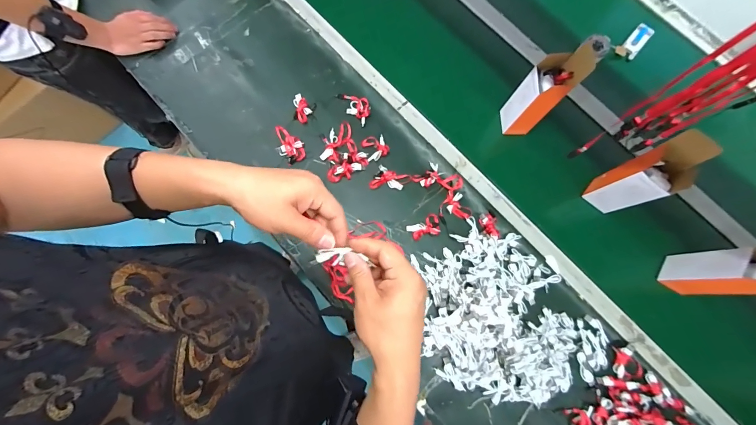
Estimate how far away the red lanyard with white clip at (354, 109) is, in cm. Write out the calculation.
Endpoints: (336, 95), (366, 120)
Physical size ≈ 9.2 cm
Apparent size = sqrt((366 - 336)^2 + (120 - 95)^2) = 39 px
Focal length ≈ 330 px
Distance from the camera = focal length * physical size / apparent size = 330 * 9.2 / 39 = 77.8 cm
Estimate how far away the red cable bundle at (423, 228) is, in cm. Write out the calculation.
Endpoints: (406, 230), (439, 221)
Physical size ≈ 7.6 cm
Apparent size = sqrt((439 - 406)^2 + (230 - 221)^2) = 34 px
Distance from the camera = focal length * physical size / apparent size = 330 * 7.6 / 34 = 73.8 cm
